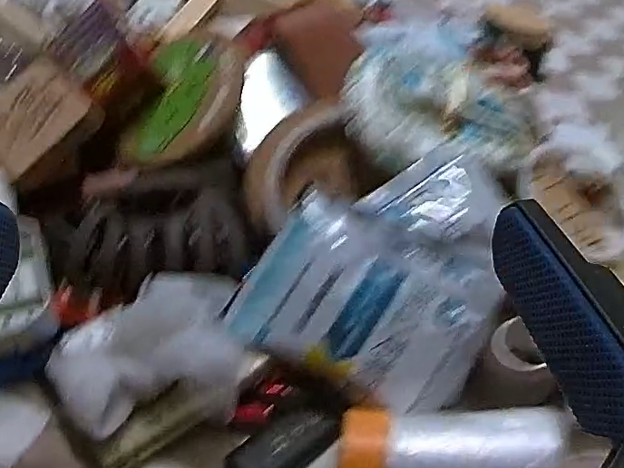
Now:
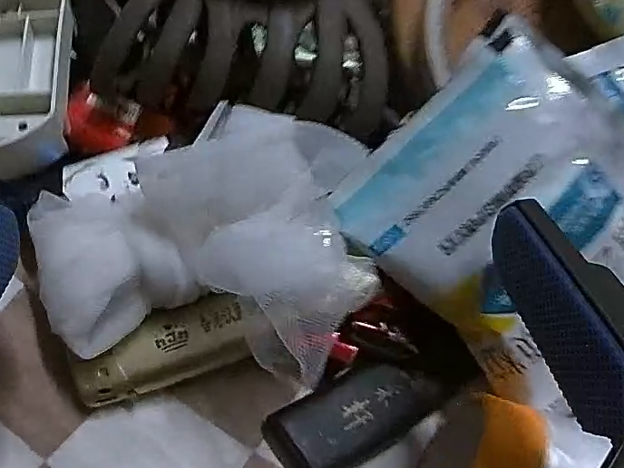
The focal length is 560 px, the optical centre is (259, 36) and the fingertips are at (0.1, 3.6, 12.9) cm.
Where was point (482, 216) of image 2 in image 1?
[312, 307]
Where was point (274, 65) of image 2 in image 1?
[173, 250]
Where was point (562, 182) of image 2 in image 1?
[359, 276]
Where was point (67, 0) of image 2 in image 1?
[38, 230]
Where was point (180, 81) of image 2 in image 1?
[119, 274]
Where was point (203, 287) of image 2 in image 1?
[162, 379]
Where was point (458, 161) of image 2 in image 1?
[291, 280]
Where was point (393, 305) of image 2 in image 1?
[283, 373]
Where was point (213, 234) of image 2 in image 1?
[161, 344]
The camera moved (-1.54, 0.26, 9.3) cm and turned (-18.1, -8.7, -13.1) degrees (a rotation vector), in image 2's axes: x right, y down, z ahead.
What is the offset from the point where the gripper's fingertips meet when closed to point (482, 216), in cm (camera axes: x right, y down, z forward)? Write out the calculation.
Match in image 1: (312, 307)
Lens distortion: too large to triangulate
Depth ≈ 11.0 cm
Right of the camera ≈ 4.9 cm
Down from the camera ≈ 3.9 cm
From the fingertips = (right, down, depth) - fingertips = (4.9, 3.9, 11.0) - (0.1, 3.6, 12.9) = (4.8, 0.3, -1.9) cm
Is that point where the fingertips would close? maybe
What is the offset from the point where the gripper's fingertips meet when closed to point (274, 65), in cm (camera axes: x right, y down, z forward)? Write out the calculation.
Match in image 1: (173, 250)
Lens distortion: too large to triangulate
Depth ≈ 13.5 cm
Right of the camera = (x - centre x) × depth / focal length = (274 - 259) × 13.5 / 560 = 0.4 cm
Down from the camera = (y - centre y) × depth / focal length = (65 - 36) × 13.5 / 560 = 0.7 cm
From the fingertips = (right, down, depth) - fingertips = (0.4, 0.7, 13.5) - (0.1, 3.6, 12.9) = (0.3, -2.9, 0.6) cm
Is that point where the fingertips would close? no
